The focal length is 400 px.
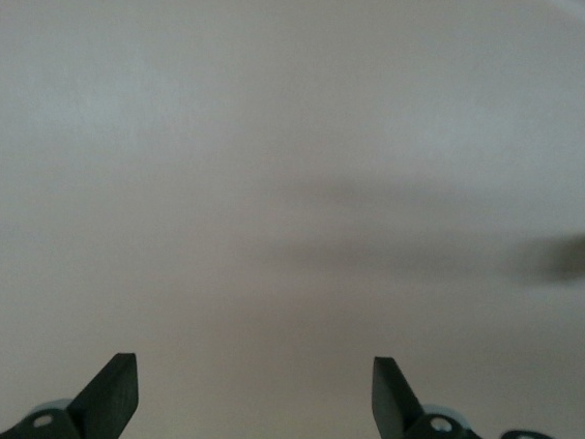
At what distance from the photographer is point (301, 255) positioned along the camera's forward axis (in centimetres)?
61.9

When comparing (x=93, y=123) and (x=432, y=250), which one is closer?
(x=93, y=123)

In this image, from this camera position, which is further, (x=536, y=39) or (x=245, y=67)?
(x=536, y=39)

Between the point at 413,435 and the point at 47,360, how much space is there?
2.177 ft

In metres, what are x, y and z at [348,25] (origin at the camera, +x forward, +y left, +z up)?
(0.566, -0.078, 0.271)

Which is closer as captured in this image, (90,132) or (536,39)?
(90,132)

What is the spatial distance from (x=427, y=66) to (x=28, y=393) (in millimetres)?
784

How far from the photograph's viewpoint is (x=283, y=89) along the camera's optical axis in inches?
22.46

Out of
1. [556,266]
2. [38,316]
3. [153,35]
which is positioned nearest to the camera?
[153,35]

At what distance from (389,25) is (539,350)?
602 millimetres

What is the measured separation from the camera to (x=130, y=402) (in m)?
0.14

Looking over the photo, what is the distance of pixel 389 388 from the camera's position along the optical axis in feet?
0.41

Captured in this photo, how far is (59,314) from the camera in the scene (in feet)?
1.93

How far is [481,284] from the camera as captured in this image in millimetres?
670

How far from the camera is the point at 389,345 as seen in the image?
2.190ft

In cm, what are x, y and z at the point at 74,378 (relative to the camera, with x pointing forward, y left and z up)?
(60.9, 34.2, -24.9)

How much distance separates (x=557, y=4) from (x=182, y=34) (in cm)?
54.0

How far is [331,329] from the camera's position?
0.65 metres

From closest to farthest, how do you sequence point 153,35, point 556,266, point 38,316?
1. point 153,35
2. point 38,316
3. point 556,266

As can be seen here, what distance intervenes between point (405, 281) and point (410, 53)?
34.5cm

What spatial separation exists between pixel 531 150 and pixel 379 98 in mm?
261

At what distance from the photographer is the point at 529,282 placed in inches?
26.82

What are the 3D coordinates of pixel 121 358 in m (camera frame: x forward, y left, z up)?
(0.140, 0.061, -0.050)
